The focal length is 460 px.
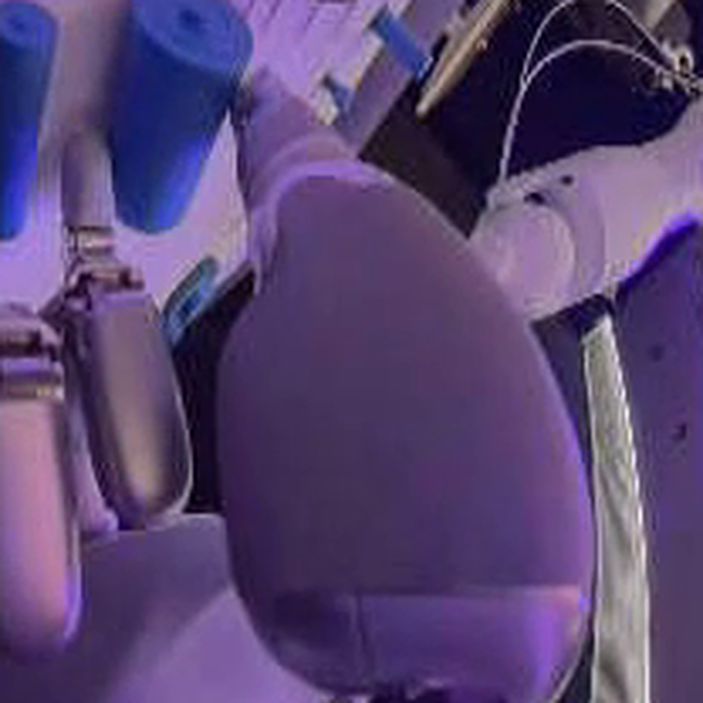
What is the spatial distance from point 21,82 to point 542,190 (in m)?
0.450

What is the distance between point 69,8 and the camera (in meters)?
0.075

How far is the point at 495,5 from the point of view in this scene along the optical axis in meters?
1.496

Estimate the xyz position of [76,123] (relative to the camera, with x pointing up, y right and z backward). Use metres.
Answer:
(0.053, -0.077, -0.105)

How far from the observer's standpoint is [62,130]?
0.102 metres

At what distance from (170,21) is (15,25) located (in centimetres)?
4.3

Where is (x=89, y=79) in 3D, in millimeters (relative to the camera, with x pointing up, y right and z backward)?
(59, -68, -97)

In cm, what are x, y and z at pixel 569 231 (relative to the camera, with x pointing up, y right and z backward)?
(8.1, 21.0, -41.6)

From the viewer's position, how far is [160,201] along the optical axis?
12.6cm

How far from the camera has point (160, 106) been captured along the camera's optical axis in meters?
0.100

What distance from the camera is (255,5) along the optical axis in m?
0.122

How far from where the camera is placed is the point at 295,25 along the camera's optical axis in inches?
5.77

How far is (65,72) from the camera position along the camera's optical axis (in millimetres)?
87

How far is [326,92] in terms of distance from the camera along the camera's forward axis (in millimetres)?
284
